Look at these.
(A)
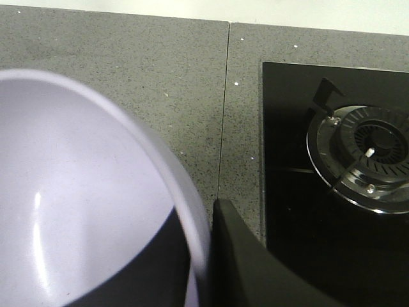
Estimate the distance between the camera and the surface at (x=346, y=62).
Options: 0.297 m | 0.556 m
0.556 m

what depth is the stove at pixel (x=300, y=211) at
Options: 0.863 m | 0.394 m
0.394 m

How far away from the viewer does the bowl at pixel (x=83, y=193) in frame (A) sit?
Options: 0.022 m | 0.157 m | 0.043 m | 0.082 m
0.157 m

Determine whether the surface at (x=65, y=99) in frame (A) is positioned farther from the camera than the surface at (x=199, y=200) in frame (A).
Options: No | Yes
Yes

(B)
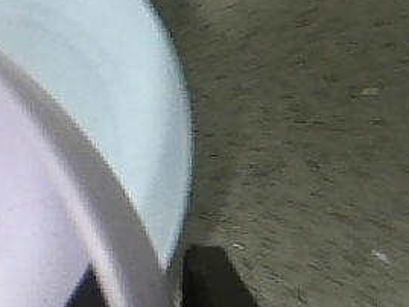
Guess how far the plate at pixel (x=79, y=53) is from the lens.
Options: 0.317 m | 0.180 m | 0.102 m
0.317 m

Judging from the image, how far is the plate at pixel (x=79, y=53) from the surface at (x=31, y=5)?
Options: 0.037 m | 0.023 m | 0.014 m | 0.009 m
0.037 m

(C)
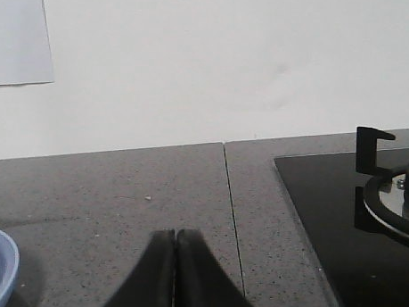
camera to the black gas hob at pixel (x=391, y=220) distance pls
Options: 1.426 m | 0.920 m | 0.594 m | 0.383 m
0.383 m

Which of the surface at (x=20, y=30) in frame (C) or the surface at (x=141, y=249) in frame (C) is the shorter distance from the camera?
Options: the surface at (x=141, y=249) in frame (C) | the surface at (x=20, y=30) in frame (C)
the surface at (x=141, y=249) in frame (C)

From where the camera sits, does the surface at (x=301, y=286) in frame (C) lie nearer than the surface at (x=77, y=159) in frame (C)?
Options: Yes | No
Yes

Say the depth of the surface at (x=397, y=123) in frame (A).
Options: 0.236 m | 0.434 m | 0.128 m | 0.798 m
0.434 m

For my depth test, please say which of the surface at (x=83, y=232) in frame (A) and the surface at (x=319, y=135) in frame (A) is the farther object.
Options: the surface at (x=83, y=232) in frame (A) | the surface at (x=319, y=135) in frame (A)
the surface at (x=319, y=135) in frame (A)

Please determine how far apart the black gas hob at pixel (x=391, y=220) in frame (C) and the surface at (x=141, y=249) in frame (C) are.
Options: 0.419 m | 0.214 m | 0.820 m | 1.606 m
0.214 m

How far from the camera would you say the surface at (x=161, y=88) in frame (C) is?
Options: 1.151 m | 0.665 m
0.665 m

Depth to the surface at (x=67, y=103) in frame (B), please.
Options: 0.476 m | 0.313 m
0.313 m

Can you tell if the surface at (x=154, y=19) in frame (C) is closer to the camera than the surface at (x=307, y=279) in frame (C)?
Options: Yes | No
No

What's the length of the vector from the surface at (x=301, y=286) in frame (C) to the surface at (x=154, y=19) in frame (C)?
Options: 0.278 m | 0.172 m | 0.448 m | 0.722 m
0.448 m

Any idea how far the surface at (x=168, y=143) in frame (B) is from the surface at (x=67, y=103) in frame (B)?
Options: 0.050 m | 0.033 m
0.050 m

